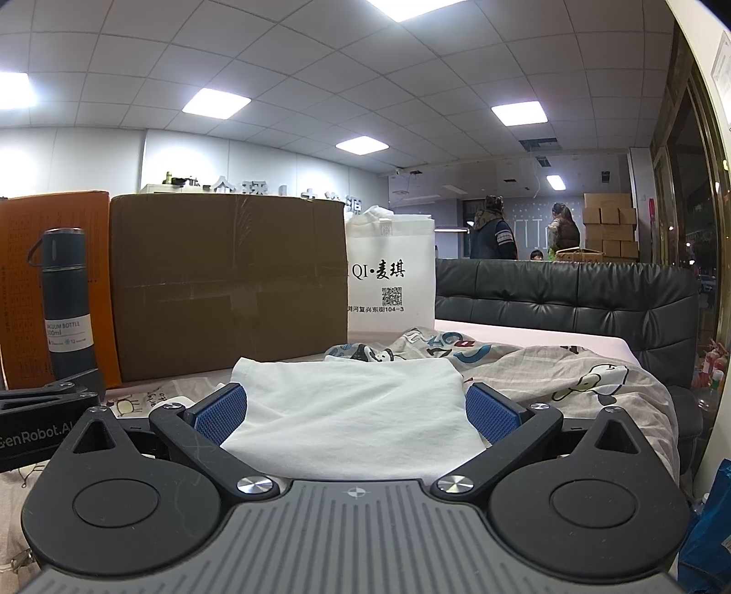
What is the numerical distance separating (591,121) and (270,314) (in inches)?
162.25

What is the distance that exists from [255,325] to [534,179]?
5.708 m

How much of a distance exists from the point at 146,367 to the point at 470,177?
18.452 feet

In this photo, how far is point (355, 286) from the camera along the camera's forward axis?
74.2 cm

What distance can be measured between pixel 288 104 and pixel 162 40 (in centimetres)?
168.5

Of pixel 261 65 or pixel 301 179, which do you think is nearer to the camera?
pixel 261 65

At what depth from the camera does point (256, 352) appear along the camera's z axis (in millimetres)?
545

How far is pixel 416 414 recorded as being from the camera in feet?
0.851

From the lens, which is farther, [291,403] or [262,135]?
[262,135]

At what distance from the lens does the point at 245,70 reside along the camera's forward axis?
2.345 metres

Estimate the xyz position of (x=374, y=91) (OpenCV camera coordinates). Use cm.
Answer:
(18.9, -210.9, 291.7)

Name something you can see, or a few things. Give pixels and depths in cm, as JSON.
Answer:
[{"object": "folded white garment", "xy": [352, 411], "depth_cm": 28.3}, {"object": "white bag", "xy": [391, 283], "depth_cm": 73.5}, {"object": "black sofa", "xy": [570, 301], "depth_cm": 134.1}]

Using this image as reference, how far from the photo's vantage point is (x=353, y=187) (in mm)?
5402

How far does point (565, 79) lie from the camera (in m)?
2.103

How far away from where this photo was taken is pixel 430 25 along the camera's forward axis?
5.791 feet

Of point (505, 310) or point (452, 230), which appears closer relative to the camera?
point (505, 310)

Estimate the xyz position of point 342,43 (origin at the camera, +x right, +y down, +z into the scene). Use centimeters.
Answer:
(-9.9, -200.9, 207.1)

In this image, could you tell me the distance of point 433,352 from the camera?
510mm
